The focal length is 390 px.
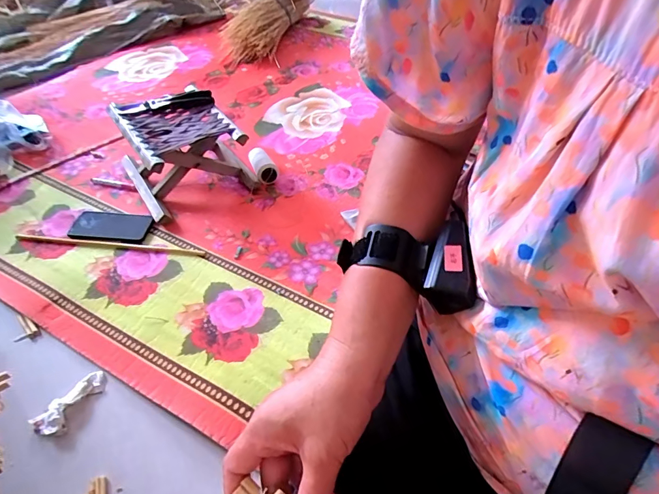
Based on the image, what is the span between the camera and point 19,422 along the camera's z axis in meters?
0.591

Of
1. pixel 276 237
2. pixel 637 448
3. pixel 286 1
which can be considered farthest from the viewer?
pixel 286 1

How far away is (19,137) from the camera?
981 millimetres

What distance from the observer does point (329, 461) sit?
237 millimetres

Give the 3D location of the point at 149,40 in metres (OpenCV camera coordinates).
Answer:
(-0.660, -0.757, 1.432)

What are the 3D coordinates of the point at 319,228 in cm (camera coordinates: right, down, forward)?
(-2.3, -4.1, 87.3)

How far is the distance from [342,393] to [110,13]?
171.2 centimetres

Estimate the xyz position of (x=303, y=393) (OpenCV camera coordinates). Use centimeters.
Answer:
(-1.7, 9.5, 25.5)

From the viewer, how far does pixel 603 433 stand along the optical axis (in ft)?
0.716

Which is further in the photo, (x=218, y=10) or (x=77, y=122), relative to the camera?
(x=218, y=10)

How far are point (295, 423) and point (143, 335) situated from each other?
526 mm

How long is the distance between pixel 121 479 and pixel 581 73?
2.181 feet

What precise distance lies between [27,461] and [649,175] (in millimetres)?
759

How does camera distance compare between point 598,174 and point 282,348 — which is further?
point 282,348

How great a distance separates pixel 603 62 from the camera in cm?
15.2

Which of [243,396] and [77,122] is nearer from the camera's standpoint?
[243,396]

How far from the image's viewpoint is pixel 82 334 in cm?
67.9

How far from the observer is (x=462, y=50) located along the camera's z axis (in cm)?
21.3

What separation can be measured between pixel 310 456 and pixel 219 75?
4.464 ft

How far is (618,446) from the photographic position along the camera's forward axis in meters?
0.213

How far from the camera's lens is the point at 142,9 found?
1468 mm

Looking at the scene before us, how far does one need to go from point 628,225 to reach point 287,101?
1238mm

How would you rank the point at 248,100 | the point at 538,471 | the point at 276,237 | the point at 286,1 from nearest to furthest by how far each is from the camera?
the point at 538,471
the point at 276,237
the point at 248,100
the point at 286,1
